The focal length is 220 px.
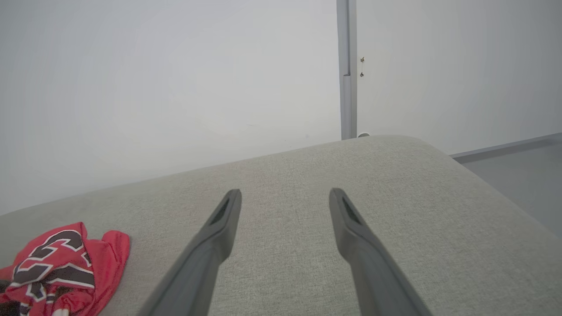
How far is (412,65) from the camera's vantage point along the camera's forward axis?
63.5 cm

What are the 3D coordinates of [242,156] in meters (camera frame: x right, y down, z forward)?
(-0.111, 0.000, 0.642)

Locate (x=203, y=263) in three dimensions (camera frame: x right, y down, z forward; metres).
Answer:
(-0.026, 0.037, 0.075)

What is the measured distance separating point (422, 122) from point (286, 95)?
19.57 inches

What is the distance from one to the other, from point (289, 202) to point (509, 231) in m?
0.255

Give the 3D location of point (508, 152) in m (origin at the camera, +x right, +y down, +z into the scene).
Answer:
(0.982, -0.018, 0.894)

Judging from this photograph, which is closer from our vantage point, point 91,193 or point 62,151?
point 91,193

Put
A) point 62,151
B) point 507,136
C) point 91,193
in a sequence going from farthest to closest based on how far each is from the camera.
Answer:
1. point 507,136
2. point 62,151
3. point 91,193

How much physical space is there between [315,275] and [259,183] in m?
0.181

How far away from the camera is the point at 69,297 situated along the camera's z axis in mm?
203

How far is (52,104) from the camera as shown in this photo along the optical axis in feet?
1.665

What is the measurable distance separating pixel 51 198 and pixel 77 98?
1.153 feet

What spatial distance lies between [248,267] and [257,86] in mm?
434

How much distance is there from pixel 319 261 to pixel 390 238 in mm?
85

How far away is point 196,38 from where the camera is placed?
484mm

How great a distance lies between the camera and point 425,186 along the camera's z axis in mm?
310

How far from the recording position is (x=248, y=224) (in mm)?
292

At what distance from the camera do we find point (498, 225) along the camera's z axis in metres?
0.237

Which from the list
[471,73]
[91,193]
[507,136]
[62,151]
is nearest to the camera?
[91,193]

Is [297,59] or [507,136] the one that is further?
[507,136]

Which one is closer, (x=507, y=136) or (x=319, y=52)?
(x=319, y=52)

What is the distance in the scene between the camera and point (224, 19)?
1.553 feet

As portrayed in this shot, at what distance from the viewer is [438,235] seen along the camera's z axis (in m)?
0.237
